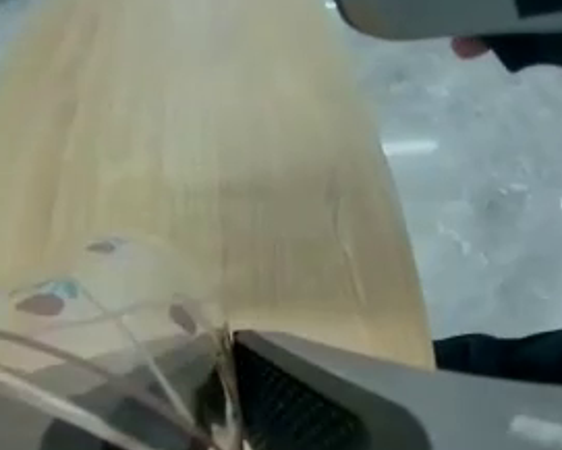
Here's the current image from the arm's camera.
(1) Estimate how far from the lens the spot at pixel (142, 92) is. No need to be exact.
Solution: around 30 centimeters
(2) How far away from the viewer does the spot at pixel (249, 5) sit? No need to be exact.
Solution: around 37 centimeters
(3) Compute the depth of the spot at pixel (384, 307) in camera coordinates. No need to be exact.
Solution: around 26 centimeters
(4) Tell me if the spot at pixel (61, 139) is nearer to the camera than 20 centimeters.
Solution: no
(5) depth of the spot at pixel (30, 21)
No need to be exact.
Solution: around 34 centimeters
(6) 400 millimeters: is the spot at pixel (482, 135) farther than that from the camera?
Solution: yes
